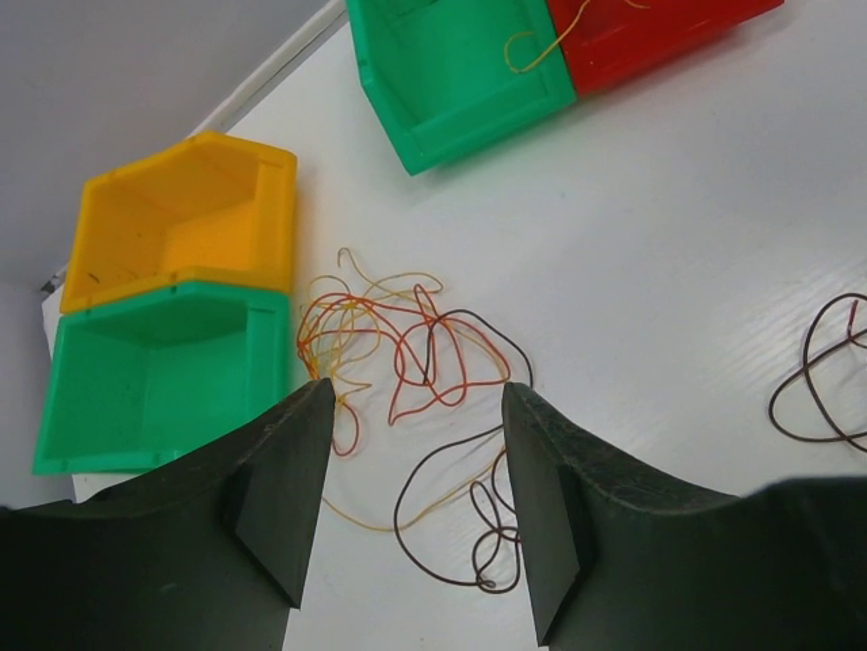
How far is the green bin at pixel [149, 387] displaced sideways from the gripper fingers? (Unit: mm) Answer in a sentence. I need to move sideways to line up with the green bin, and the move is 241 mm left.
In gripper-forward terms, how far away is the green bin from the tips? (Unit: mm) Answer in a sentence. To be level with the green bin, the gripper must still advance 169 mm.
